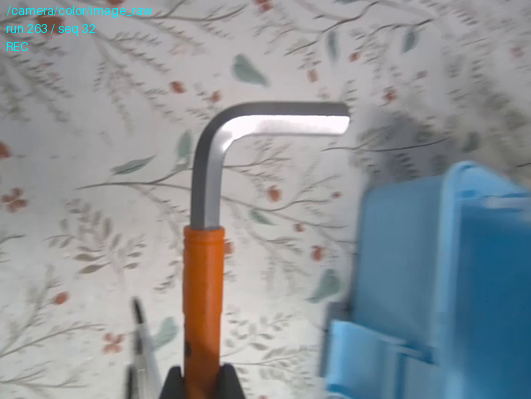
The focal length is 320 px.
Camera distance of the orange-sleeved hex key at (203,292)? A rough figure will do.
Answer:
83 millimetres
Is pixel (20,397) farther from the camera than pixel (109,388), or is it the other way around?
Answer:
Pixel (109,388)
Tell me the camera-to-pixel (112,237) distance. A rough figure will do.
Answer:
173 millimetres
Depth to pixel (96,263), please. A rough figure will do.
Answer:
167 millimetres
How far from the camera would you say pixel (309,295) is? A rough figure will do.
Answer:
248 millimetres
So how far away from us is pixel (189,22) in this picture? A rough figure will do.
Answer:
211 millimetres
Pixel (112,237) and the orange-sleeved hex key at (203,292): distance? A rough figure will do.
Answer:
117 millimetres
